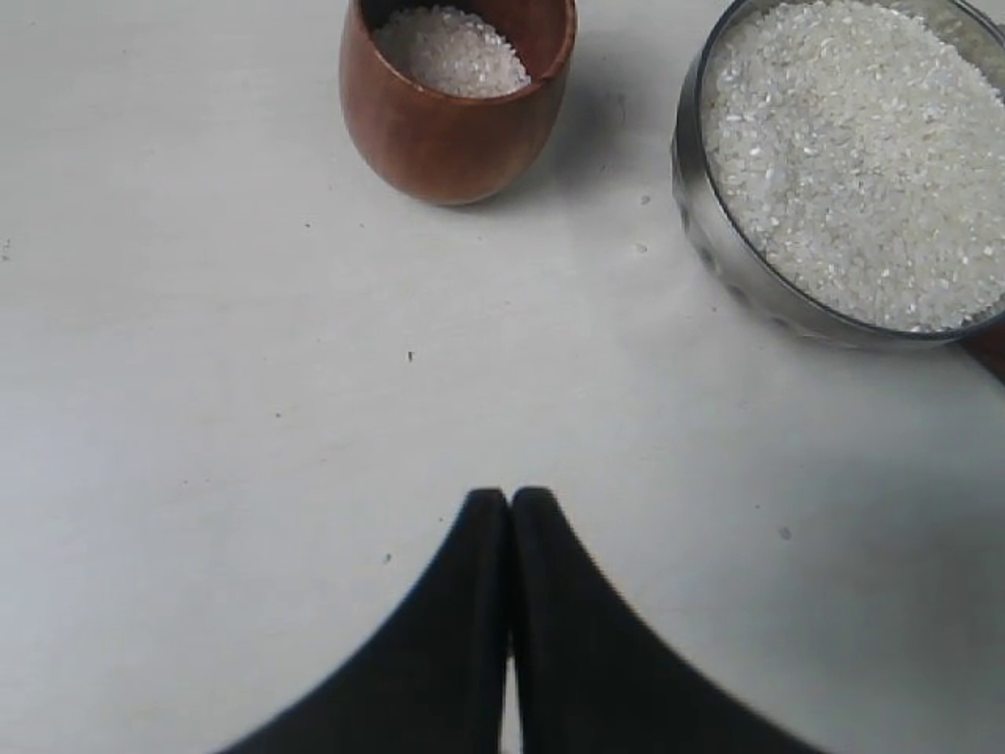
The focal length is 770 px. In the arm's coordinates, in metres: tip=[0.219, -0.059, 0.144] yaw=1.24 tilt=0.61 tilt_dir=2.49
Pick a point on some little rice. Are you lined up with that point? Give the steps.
Little rice: pixel (451, 46)
Spot straight below the gripper: (406, 528)
Gap right in the image ≈ 0.008 m
Gap up in the image ≈ 0.168 m
Image right, in the arm's axes = (cos(yaw), sin(yaw)) = (cos(1.24), sin(1.24)) = (0.325, 0.946)
Image up, in the arm's axes = (-sin(yaw), cos(yaw)) = (-0.946, 0.325)
Move = gap right × image right + gap up × image up = 0.008 × (0.325, 0.946) + 0.168 × (-0.946, 0.325) = (-0.156, 0.062) m
Goal = tip + move = (0.219, -0.059) + (-0.156, 0.062) = (0.063, 0.003) m
Length of the move = √((-0.156)² + 0.062²) = 0.168 m
Lined up (within 0.02 m)? 0.168 ≥ 0.02, so no
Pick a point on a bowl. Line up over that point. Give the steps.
Bowl: pixel (707, 234)
Spot straight below the gripper: (406, 528)
Gap right in the image ≈ 0.092 m
Gap up in the image ≈ 0.097 m
Image right, in the arm's axes = (cos(yaw), sin(yaw)) = (cos(1.24), sin(1.24)) = (0.325, 0.946)
Image up, in the arm's axes = (-sin(yaw), cos(yaw)) = (-0.946, 0.325)
Move = gap right × image right + gap up × image up = 0.092 × (0.325, 0.946) + 0.097 × (-0.946, 0.325) = (-0.062, 0.119) m
Goal = tip + move = (0.219, -0.059) + (-0.062, 0.119) = (0.157, 0.060) m
Length of the move = √((-0.062)² + 0.119²) = 0.134 m
Lined up already (within 0.02 m)? 0.134 ≥ 0.02, so no
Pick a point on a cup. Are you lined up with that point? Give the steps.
Cup: pixel (454, 110)
Spot straight below the gripper: (406, 528)
Gap right in the image ≈ 0.002 m
Gap up in the image ≈ 0.119 m
Image right, in the arm's axes = (cos(yaw), sin(yaw)) = (cos(1.24), sin(1.24)) = (0.325, 0.946)
Image up, in the arm's axes = (-sin(yaw), cos(yaw)) = (-0.946, 0.325)
Move = gap right × image right + gap up × image up = 0.002 × (0.325, 0.946) + 0.119 × (-0.946, 0.325) = (-0.112, 0.041) m
Goal = tip + move = (0.219, -0.059) + (-0.112, 0.041) = (0.107, -0.018) m
Length of the move = √((-0.112)² + 0.041²) = 0.119 m
Lined up (within 0.02 m)? 0.119 ≥ 0.02, so no
